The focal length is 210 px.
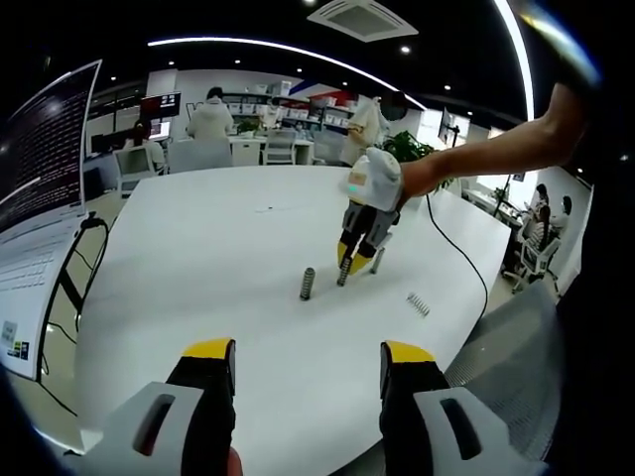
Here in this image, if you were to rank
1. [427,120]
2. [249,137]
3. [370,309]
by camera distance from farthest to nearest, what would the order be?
[427,120] → [249,137] → [370,309]

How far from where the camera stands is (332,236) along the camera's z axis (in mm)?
521

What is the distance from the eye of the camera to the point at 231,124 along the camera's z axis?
7.014ft

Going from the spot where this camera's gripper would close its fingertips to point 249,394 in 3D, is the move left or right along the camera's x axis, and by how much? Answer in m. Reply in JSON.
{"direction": "left", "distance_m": 0.074}

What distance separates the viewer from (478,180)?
12.672 feet

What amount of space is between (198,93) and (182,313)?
585.7 cm

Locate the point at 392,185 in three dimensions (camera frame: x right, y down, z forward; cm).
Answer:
(9.5, -7.3, 22.9)

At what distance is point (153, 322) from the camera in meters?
0.23

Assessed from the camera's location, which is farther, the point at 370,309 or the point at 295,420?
the point at 370,309

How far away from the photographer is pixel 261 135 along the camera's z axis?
325.9 centimetres

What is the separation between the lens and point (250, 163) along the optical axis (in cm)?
277.1

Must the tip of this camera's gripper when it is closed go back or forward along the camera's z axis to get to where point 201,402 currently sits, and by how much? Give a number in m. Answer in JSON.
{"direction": "back", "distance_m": 0.067}

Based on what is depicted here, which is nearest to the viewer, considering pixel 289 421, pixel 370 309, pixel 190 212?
pixel 289 421

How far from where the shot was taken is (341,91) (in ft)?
16.42

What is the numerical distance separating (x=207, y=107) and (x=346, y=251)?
2455 millimetres

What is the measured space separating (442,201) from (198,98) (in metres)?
5.66

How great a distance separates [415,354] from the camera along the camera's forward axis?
8.3 centimetres

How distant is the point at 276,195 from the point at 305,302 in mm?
484

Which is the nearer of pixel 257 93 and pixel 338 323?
pixel 338 323

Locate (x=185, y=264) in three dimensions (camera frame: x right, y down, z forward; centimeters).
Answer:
(-24.2, 3.2, 34.6)

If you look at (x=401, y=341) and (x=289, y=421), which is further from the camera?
(x=401, y=341)

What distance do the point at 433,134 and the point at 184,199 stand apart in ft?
20.48

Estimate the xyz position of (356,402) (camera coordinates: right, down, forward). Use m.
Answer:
(0.052, 0.181, 0.193)

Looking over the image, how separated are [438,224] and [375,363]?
72.1 cm

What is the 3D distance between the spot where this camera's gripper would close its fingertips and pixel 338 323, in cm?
19.2

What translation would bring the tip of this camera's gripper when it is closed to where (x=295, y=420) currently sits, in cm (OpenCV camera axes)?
(-2.2, 12.7, 5.2)

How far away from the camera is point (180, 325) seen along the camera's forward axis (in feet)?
0.78
